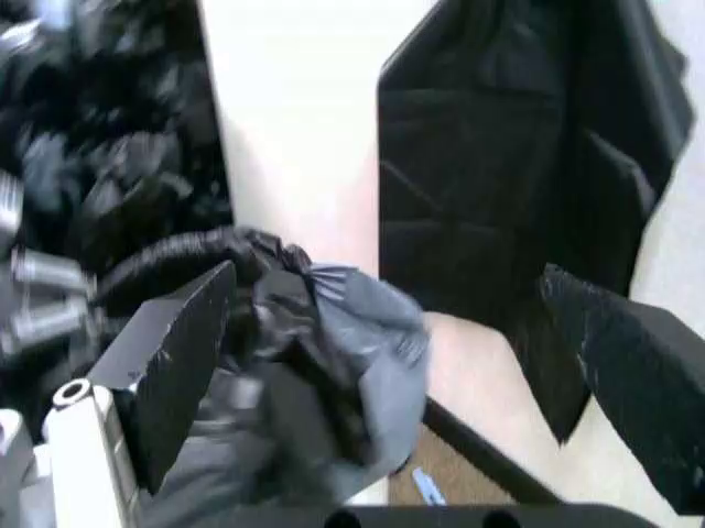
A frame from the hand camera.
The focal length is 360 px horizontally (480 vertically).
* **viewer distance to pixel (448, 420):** 606 millimetres
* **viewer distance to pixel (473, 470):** 593 millimetres
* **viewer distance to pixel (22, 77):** 667 millimetres
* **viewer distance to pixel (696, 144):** 291 millimetres
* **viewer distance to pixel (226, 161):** 805 millimetres
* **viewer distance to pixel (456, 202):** 423 millimetres
